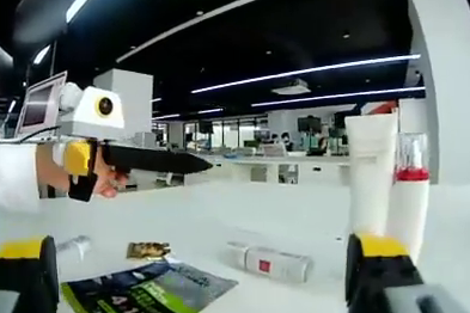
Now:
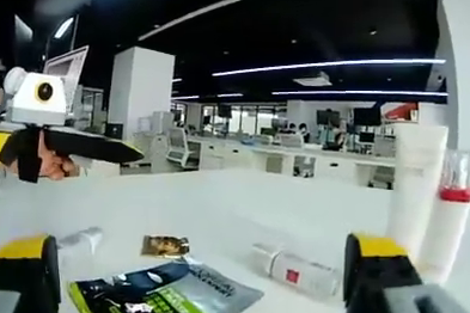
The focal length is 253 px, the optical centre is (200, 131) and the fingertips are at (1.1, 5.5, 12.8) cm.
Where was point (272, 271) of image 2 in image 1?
[246, 264]
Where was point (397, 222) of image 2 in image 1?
[357, 212]
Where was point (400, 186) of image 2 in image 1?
[355, 177]
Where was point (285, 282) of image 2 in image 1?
[258, 272]
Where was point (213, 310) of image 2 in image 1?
[191, 298]
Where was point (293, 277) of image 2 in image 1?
[265, 267]
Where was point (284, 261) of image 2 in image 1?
[256, 253]
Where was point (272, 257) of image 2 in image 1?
[244, 251]
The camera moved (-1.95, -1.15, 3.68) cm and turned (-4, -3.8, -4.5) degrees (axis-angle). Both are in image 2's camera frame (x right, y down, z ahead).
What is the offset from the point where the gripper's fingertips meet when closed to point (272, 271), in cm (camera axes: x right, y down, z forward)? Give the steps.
Same point in image 1: (246, 264)
Lens distortion: too large to triangulate
Depth by eye ≈ 25.0 cm
Right of the camera ≈ 8.3 cm
Down from the camera ≈ 16.3 cm
Offset = (right, down, depth) − fingertips = (8.3, 16.3, 25.0) − (1.1, 5.5, 12.8) = (7.2, 10.8, 12.2) cm
If I closed now, would that point be between the fingertips? no
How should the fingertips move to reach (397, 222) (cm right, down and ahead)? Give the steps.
Same point in image 1: (357, 212)
Lens distortion: too large to triangulate
Depth by eye ≈ 17.5 cm
Right of the camera ≈ 18.9 cm
Down from the camera ≈ 8.8 cm
Offset = (right, down, depth) − fingertips = (18.9, 8.8, 17.5) − (1.1, 5.5, 12.8) = (17.8, 3.3, 4.7) cm
If I closed now, would that point be between the fingertips? no
